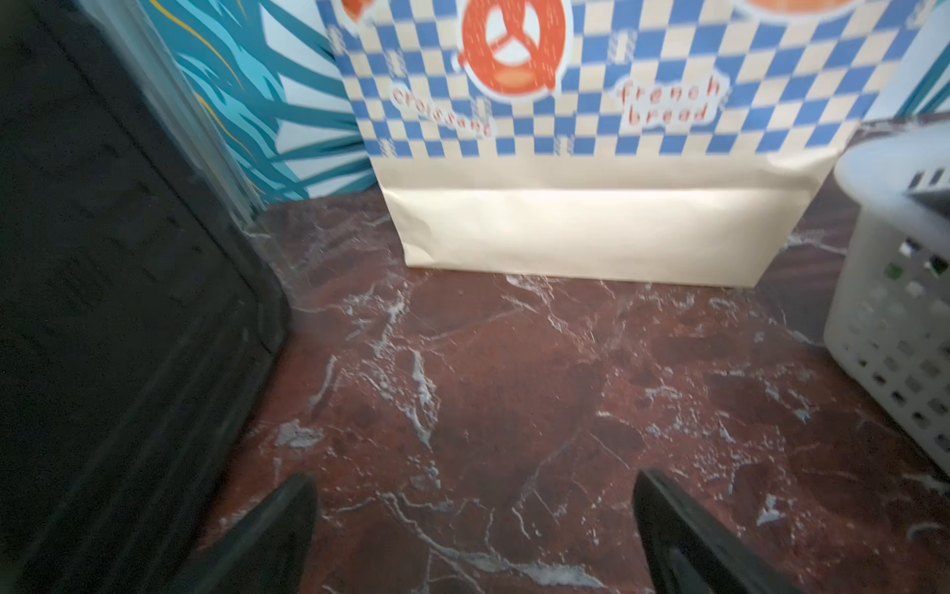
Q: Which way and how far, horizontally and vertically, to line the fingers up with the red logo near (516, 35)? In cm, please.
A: Right by 2.0 centimetres and up by 12.0 centimetres
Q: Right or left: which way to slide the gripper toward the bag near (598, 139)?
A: Right
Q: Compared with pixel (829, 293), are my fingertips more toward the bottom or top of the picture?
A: Bottom
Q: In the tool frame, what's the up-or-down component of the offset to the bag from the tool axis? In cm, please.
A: Up by 7.7 centimetres
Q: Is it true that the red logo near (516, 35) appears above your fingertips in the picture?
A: Yes
